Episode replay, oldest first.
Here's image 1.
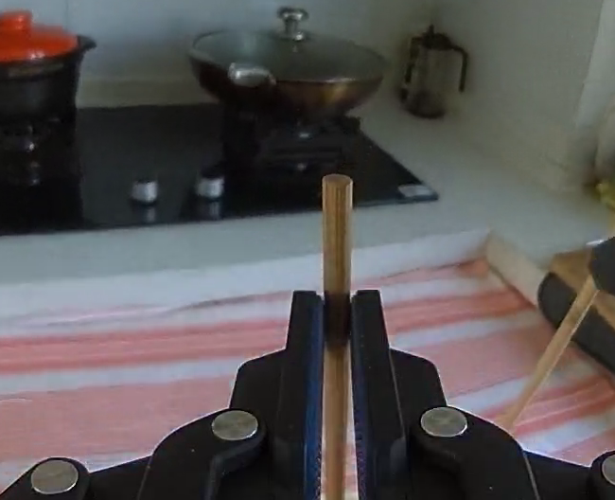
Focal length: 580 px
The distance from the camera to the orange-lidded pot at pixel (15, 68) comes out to 67 cm.
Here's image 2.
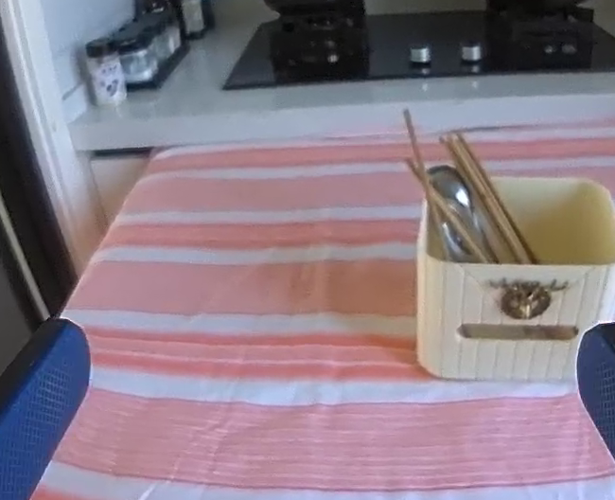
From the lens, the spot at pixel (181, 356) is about 53 cm away.
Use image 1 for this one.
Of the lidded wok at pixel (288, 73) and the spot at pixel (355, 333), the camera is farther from the lidded wok at pixel (288, 73).
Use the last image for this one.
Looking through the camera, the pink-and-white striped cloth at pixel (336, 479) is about 41 cm away.
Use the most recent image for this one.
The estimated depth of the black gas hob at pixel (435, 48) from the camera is 101 cm.
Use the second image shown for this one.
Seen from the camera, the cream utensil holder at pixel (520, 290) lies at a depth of 41 cm.
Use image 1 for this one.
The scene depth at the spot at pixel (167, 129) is 96 cm.
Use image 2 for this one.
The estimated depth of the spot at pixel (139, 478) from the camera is 42 cm.
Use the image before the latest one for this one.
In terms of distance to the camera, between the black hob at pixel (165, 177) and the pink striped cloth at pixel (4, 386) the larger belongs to the black hob.
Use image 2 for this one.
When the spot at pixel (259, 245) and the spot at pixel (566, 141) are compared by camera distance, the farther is the spot at pixel (566, 141).
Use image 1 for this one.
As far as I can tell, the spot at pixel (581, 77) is 86 cm from the camera.
